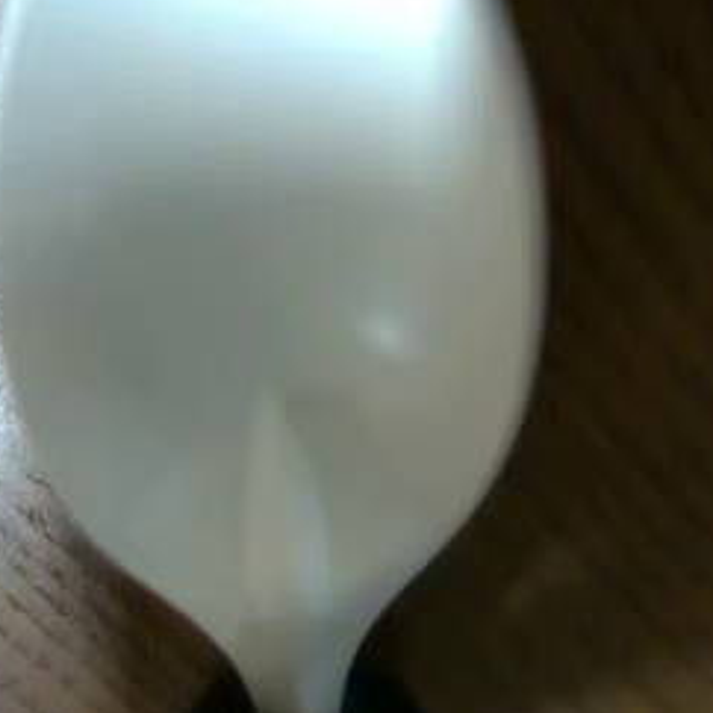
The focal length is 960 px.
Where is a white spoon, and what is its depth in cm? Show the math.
Pixel: (269, 228)
Edge pixels: (13, 388), (525, 388)
Apparent span = 525 - 13 = 512 px
Real span ≈ 4.2 cm
Depth = focal length × real span / apparent span = 960 × 4.2 / 512 = 7.9 cm
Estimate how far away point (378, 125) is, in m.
0.069
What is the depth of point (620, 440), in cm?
8.4
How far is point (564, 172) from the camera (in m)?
0.073
